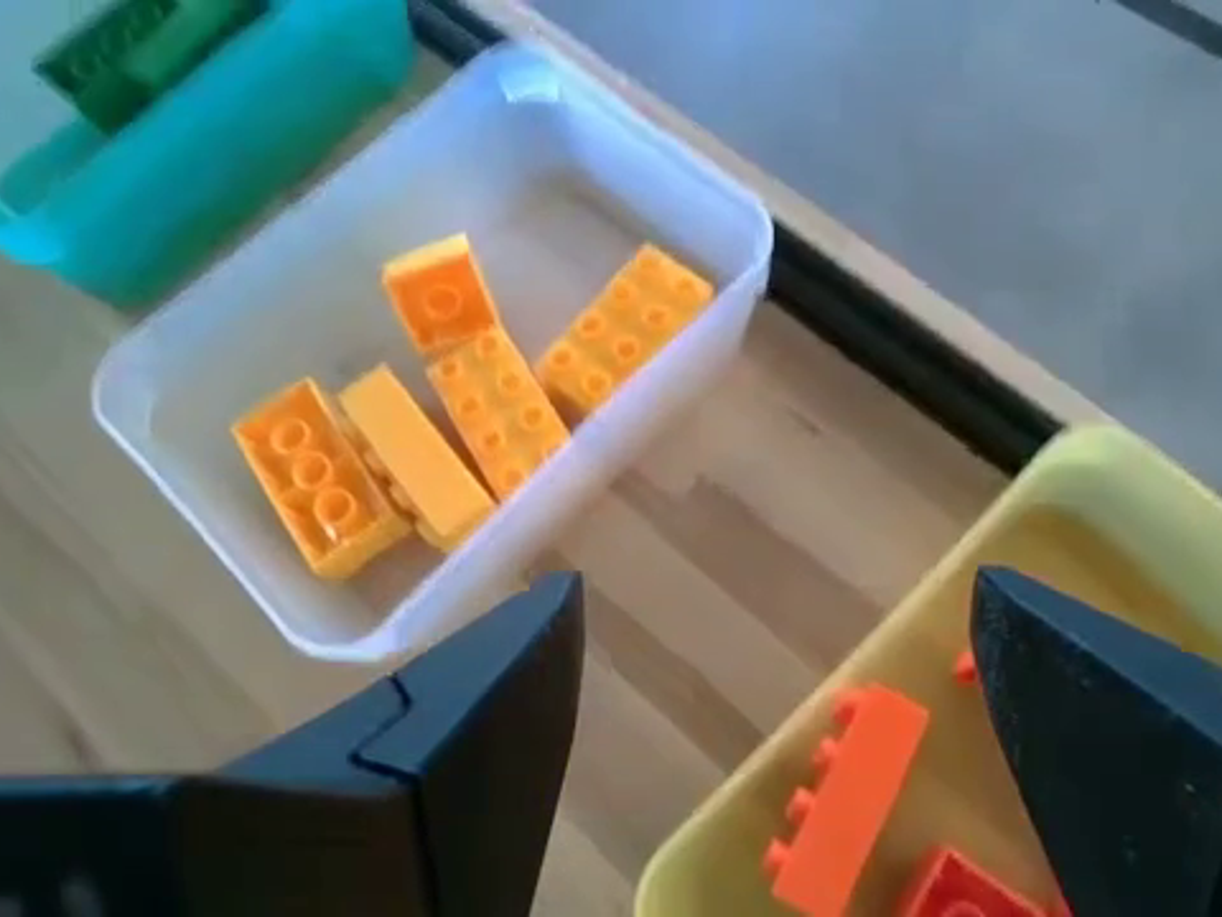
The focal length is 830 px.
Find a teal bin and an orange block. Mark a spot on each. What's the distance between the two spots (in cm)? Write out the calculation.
Teal bin: pixel (108, 199), depth ≈ 28.4 cm
Orange block: pixel (344, 523), depth ≈ 27.4 cm
Difference in the image plane ≈ 14.2 cm
Depth difference = 28.4 - 27.4 = 1.0 cm
Distance = sqrt(difference in the image plane^2 + depth difference^2) = sqrt(14.2^2 + 1.0^2) = 14.2 cm
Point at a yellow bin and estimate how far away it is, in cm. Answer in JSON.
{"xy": [1103, 523], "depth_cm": 27.0}
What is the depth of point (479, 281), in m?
0.299
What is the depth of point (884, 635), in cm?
26.4
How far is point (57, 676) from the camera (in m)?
0.281
